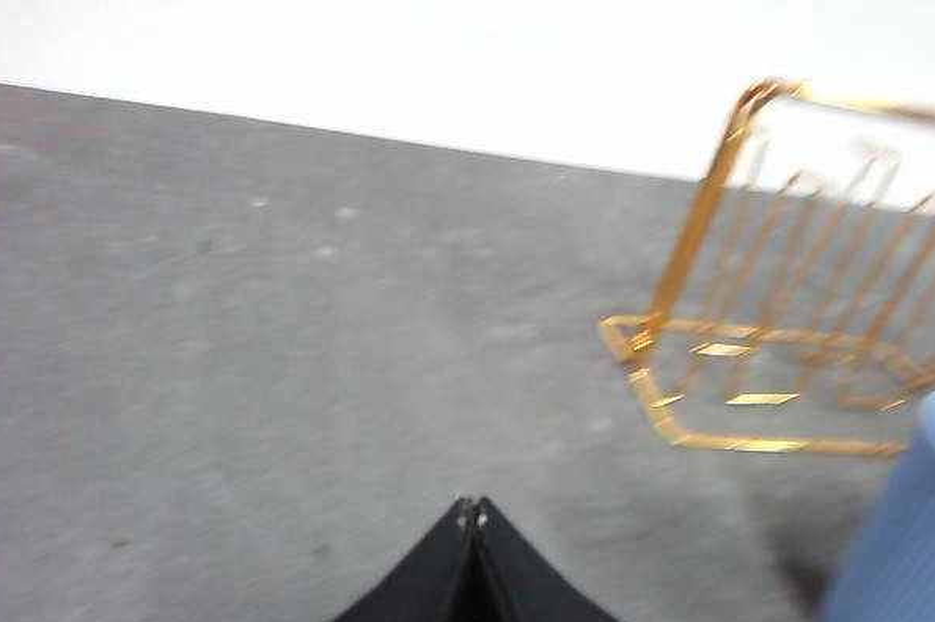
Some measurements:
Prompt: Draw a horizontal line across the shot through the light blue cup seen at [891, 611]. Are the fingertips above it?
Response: Yes

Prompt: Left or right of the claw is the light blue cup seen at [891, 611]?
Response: Right

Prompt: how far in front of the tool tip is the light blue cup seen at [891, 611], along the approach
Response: Around 10.4 cm

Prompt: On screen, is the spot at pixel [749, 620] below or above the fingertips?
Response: Below

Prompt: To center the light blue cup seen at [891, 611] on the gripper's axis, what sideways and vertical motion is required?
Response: Right: 15.6 cm / down: 10.3 cm

